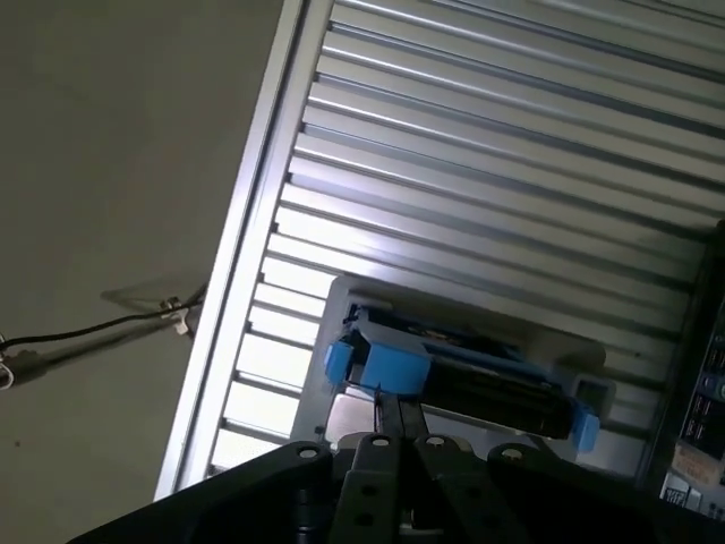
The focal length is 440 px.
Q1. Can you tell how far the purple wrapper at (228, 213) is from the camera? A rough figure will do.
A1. not found

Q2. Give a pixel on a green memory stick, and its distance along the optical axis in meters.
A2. green memory stick not visible

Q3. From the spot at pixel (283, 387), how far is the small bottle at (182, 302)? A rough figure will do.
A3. not found

